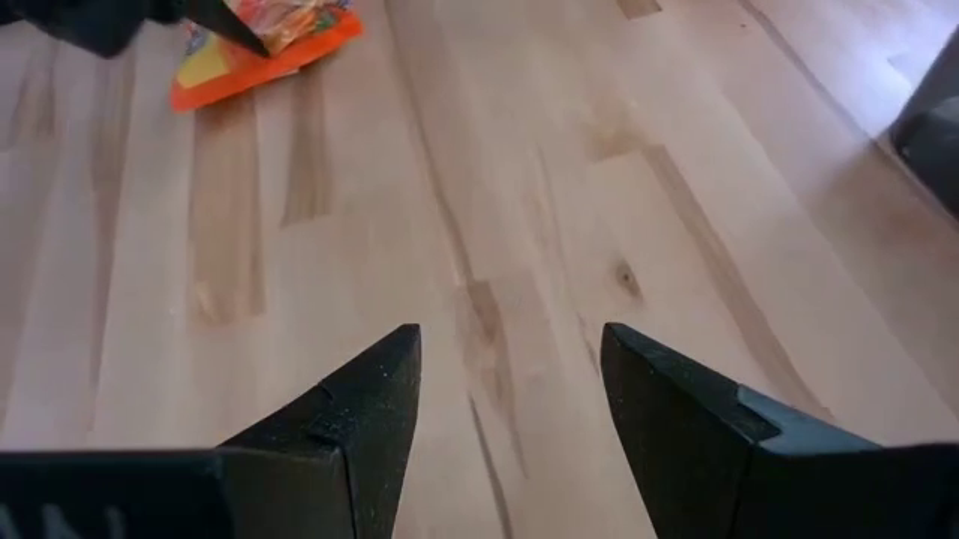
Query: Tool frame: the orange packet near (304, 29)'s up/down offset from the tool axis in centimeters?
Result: Move 8.8 cm up.
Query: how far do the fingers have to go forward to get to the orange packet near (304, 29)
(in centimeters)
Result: Still 22.6 cm.
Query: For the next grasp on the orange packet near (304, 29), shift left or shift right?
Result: Left, that's it.
